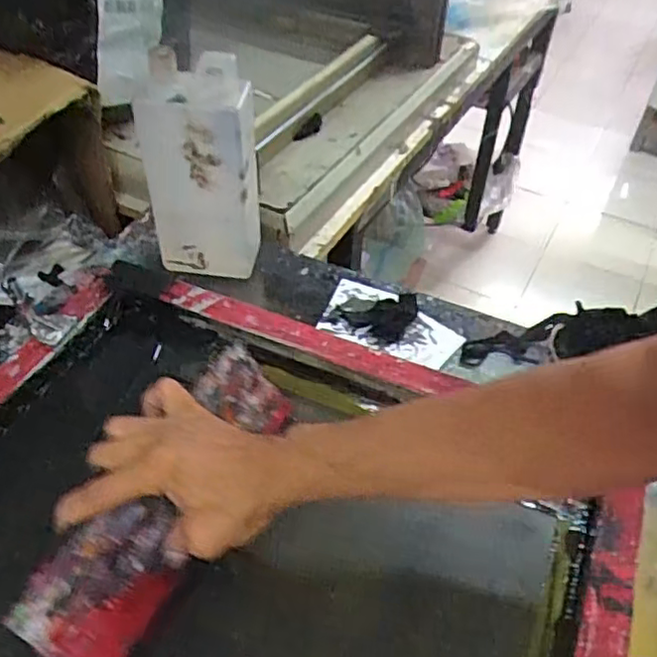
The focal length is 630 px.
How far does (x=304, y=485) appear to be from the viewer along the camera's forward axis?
0.394m

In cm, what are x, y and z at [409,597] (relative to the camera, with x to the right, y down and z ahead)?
(5.7, 19.0, 44.7)

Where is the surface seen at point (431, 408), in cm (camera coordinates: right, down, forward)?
(6.3, 4.9, 39.1)

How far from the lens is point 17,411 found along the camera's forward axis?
1.662 feet

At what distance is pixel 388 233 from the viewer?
1.540 metres

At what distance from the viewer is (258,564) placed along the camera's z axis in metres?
0.454

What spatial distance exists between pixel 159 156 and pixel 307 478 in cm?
32.8

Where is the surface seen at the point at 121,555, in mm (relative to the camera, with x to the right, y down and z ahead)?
(-133, 146, 406)

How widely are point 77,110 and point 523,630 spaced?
65.9 cm

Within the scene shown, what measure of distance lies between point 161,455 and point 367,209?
0.563 metres

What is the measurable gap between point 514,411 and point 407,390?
163 mm

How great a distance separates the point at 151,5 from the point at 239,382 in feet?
1.708

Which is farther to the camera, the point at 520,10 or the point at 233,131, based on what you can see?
the point at 520,10

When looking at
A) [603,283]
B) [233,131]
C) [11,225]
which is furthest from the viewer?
[603,283]

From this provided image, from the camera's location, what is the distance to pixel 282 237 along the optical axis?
2.465 feet

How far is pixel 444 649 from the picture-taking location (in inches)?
16.60

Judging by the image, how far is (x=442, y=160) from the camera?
1.666 meters

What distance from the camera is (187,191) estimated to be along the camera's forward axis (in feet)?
1.913

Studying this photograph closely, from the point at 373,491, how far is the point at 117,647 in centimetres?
18.5

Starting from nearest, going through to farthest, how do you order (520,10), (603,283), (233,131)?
(233,131) < (520,10) < (603,283)

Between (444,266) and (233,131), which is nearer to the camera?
(233,131)

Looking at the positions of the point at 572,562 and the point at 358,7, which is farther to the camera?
the point at 358,7

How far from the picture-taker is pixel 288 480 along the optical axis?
39.5 centimetres
